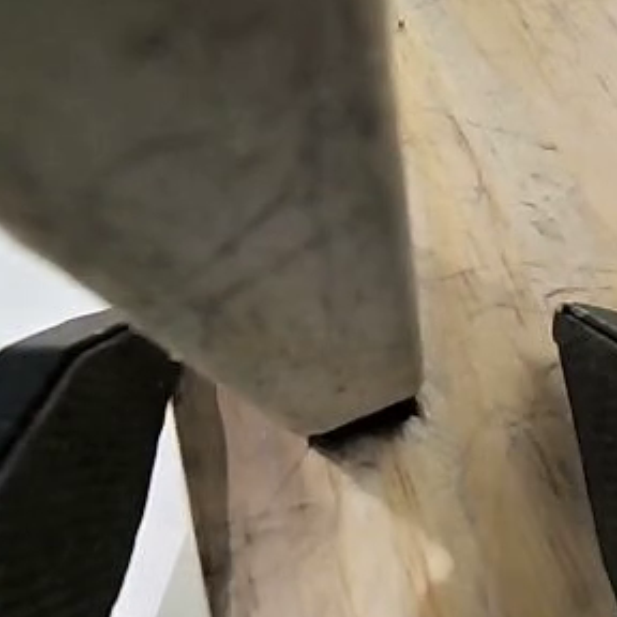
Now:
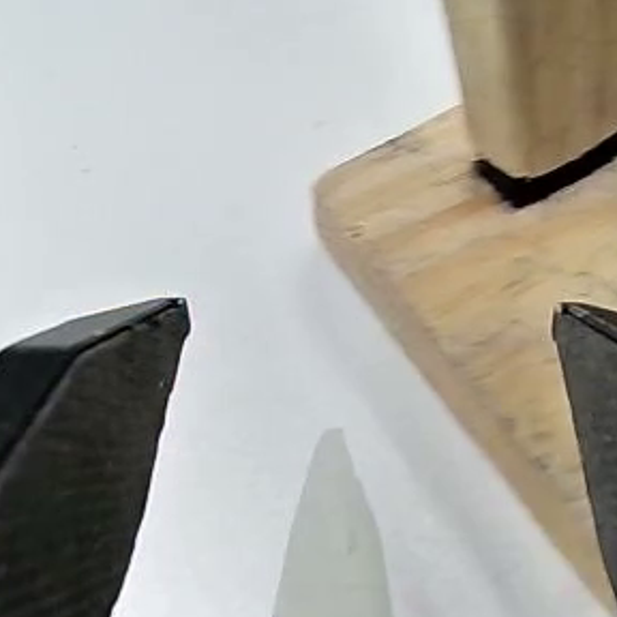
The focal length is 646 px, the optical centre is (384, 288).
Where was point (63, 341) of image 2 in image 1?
on the gripper
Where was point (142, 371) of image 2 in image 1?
on the gripper
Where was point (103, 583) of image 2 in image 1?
on the gripper
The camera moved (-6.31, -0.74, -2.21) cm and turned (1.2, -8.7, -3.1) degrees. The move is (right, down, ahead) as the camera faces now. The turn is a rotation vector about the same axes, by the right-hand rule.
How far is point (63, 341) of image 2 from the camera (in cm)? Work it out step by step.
In image 1: it moves with the camera, so can't triangulate
Estimated depth ≈ 7.5 cm
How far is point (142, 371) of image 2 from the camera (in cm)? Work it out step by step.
In image 1: it moves with the camera, so can't triangulate
Estimated depth ≈ 8.6 cm
